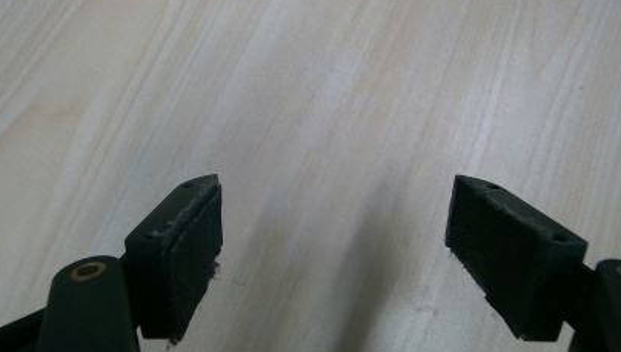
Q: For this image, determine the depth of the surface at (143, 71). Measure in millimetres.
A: Close to 139 mm.
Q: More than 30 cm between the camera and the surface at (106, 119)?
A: No
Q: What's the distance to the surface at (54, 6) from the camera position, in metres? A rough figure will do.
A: 0.14 m, roughly.
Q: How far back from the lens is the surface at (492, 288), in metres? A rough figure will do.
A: Roughly 0.08 m.
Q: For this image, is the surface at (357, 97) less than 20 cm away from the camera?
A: Yes
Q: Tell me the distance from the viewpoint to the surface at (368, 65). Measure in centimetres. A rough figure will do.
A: 14 cm from the camera.
